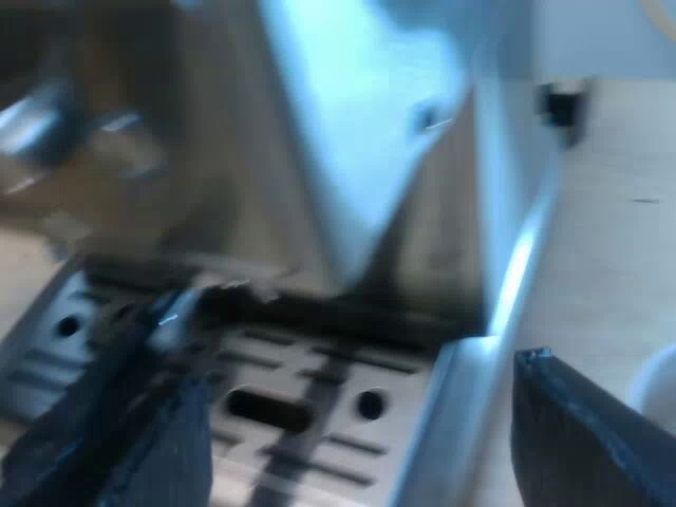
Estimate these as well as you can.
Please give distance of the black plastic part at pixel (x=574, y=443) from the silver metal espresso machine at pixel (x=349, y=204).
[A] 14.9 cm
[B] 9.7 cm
B
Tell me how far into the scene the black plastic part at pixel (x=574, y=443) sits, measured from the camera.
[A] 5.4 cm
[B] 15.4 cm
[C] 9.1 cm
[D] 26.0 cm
C
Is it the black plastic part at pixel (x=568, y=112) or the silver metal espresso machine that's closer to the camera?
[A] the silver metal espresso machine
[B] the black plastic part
A
